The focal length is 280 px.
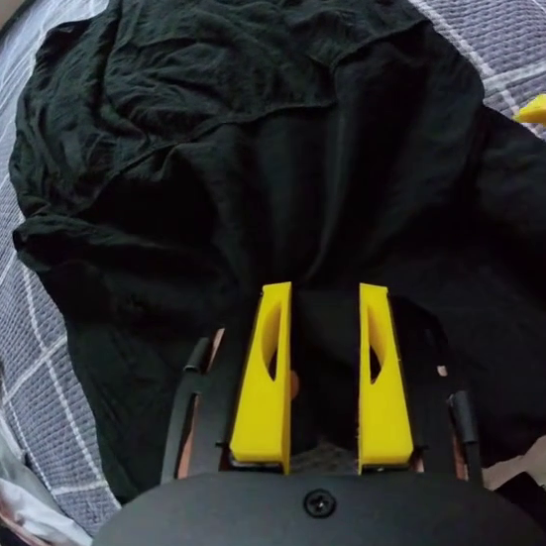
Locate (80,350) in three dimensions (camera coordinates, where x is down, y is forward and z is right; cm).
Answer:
(6.5, 21.5, -17.6)

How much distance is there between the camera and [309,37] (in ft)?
0.603

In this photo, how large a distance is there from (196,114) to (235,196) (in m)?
0.086

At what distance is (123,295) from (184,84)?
18.8 cm

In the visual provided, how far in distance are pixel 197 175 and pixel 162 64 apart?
0.525 feet

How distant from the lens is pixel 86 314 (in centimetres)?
21.8

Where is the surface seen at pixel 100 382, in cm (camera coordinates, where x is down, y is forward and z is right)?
(8.6, 20.0, -14.7)

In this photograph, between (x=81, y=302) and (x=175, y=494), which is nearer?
(x=175, y=494)

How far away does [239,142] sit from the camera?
0.622 feet

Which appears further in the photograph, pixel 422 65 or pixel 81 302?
pixel 81 302

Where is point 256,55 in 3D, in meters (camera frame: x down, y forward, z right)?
(-0.185, 0.199, -0.022)

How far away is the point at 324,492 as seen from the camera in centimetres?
4.5

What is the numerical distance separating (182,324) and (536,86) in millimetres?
375

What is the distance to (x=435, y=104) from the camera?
0.152 metres

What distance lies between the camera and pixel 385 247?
16.8cm

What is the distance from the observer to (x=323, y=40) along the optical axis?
17.7cm

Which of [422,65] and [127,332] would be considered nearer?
[422,65]

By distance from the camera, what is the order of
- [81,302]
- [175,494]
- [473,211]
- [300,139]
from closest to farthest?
[175,494] → [473,211] → [300,139] → [81,302]

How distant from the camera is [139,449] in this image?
179 mm

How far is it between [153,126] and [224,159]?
0.258ft

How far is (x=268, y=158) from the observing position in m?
0.186

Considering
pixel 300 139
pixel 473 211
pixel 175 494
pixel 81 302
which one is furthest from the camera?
pixel 81 302

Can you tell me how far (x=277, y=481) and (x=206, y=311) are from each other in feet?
0.506
